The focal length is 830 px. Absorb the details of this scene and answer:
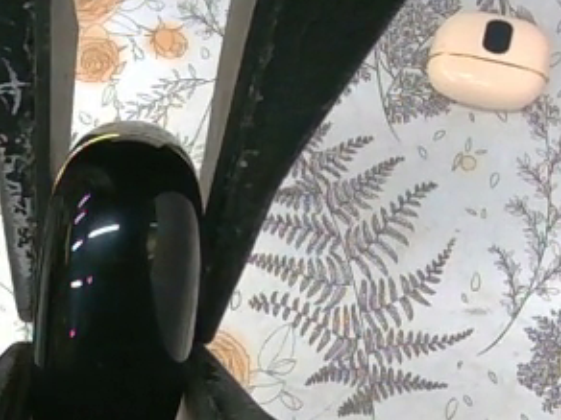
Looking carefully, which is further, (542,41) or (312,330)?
(542,41)

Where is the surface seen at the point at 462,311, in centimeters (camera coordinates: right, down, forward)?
(8.0, 4.7, 39.8)

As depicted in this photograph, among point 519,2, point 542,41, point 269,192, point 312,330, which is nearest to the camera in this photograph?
point 269,192

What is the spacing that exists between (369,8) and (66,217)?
0.05 meters

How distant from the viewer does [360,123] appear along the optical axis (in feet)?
1.40

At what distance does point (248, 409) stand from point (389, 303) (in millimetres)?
295

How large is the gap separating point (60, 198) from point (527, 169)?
34.1cm

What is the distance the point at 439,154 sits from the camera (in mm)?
424

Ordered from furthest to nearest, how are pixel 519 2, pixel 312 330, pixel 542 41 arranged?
pixel 519 2
pixel 542 41
pixel 312 330

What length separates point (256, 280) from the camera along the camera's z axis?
0.40 meters

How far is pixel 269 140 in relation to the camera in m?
0.12

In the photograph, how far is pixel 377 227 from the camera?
41.0 cm

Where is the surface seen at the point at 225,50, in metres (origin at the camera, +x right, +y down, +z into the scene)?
(-0.009, -0.026, 0.138)

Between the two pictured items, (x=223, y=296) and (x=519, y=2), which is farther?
(x=519, y=2)

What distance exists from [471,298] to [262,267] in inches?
3.74

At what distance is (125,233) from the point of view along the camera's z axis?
11.1 cm

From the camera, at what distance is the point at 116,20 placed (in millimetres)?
443

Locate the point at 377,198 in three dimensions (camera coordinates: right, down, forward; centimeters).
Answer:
(4.4, -0.5, 41.5)

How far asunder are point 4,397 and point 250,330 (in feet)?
0.94

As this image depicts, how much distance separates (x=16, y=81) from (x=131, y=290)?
0.106 feet

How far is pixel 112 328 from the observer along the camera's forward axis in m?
0.11

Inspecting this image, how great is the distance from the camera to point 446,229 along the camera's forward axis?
16.18 inches
